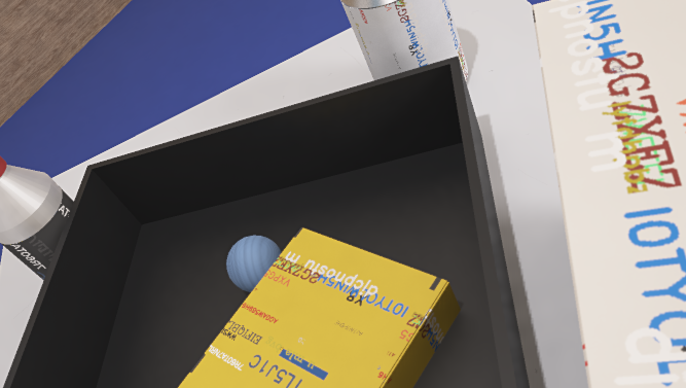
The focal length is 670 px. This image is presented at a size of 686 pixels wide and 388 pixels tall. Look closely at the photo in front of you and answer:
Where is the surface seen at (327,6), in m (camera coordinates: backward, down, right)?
(-2.305, -0.640, -0.054)

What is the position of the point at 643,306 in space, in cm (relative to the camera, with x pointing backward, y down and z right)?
(-20.2, 3.3, 8.9)

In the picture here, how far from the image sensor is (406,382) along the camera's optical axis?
377 millimetres

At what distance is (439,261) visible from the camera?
43.6 cm

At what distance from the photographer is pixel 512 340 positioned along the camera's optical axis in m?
0.327

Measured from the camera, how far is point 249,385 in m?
0.387

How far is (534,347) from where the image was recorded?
0.378 metres

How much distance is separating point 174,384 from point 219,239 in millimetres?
123

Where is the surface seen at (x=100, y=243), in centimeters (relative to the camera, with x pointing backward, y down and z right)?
(-51.2, 3.8, -18.8)

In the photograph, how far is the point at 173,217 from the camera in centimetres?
56.4

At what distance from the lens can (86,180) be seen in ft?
1.693

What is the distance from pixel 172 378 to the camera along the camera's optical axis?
1.477ft

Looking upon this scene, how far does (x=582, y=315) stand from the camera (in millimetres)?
206
